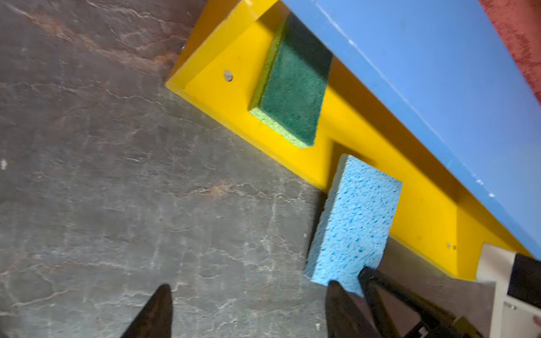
> Which is nearest the camera out of pixel x=35, y=15 and the blue sponge at x=355, y=222? Reply in plain English.
Depth-wise, of pixel x=35, y=15 and the blue sponge at x=355, y=222, the nearer is pixel x=35, y=15.
> Which is nearest the camera out of pixel x=222, y=230 and pixel x=529, y=189? Reply in plain English.
Depth-wise, of pixel x=222, y=230 and pixel x=529, y=189, the nearer is pixel x=222, y=230.
> Which is nearest the camera out of pixel x=78, y=268 and the green sponge at x=294, y=92? Reply in plain English.
Depth-wise, of pixel x=78, y=268 and the green sponge at x=294, y=92, the nearer is pixel x=78, y=268.
> Which is nearest the camera out of pixel x=48, y=102 and pixel x=190, y=150? Reply in plain English.
Depth-wise, of pixel x=48, y=102 and pixel x=190, y=150, the nearer is pixel x=48, y=102.
> Pixel x=296, y=181: less than 10 cm from camera?
no
